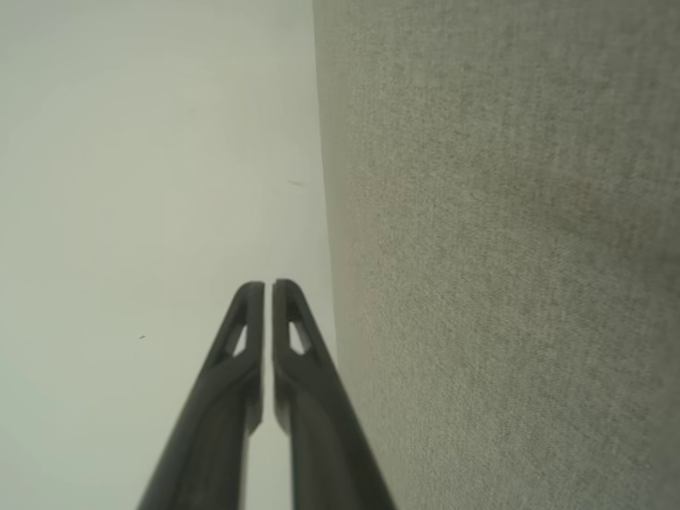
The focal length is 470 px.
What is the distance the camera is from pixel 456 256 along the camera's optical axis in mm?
196

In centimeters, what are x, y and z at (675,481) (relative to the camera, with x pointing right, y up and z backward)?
(8.2, -5.6, -12.3)

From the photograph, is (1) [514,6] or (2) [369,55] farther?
(2) [369,55]

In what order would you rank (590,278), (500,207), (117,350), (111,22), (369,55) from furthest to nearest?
(117,350) → (111,22) → (369,55) → (500,207) → (590,278)

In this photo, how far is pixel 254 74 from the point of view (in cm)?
49.7

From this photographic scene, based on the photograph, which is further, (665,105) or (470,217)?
(470,217)

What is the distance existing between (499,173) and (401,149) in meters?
0.072

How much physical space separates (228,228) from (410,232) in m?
0.381

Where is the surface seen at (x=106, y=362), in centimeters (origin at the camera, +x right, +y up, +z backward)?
(-30.2, -14.0, -57.9)

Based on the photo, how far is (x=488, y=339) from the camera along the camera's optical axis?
0.187 m

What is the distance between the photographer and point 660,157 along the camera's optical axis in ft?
0.362

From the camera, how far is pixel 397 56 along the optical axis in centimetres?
21.3

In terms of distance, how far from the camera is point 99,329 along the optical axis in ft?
1.881

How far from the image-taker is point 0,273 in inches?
20.05

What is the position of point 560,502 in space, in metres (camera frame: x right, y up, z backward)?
(0.074, -0.084, -0.167)

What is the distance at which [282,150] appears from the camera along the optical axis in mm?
547

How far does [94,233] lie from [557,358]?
0.517 m

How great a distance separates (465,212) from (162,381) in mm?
562

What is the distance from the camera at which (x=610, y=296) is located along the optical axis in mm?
130

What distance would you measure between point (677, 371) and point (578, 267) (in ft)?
0.111

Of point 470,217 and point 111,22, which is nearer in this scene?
point 470,217

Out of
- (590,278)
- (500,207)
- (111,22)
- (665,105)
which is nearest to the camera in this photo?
(665,105)

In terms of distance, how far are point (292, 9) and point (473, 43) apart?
0.379 meters
